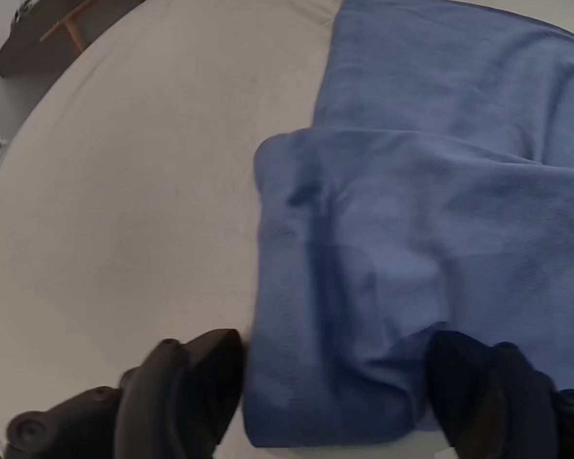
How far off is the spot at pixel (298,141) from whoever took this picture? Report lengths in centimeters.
Estimated at 13.4 cm.
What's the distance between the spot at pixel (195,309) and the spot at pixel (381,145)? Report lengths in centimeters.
Close to 11.8 cm.
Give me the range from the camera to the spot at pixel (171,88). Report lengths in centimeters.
It's roughly 21.9 cm from the lens.
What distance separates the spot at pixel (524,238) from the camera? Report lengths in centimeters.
Roughly 8.8 cm from the viewpoint.
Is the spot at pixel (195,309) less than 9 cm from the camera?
No.
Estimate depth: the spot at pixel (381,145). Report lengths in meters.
The camera is 0.123 m from the spot at pixel (381,145).
